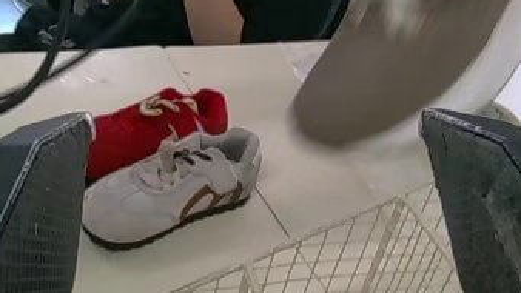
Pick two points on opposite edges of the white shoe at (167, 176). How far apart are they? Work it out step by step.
Actual span ~ 6.6 cm
Edge pixels: (158, 152), (186, 222)
Apparent span = sqrt((186 - 158)**2 + (222 - 152)**2) = 75 px
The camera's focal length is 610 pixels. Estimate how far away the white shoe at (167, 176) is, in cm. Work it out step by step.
Distance = focal length * actual span / apparent span = 610 * 6.6 / 75 = 53.7 cm
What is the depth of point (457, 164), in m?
0.090
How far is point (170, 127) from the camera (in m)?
0.551
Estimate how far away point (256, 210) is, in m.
0.563
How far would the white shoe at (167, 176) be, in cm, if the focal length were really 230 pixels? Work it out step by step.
Distance = focal length * actual span / apparent span = 230 * 6.6 / 75 = 20.2 cm
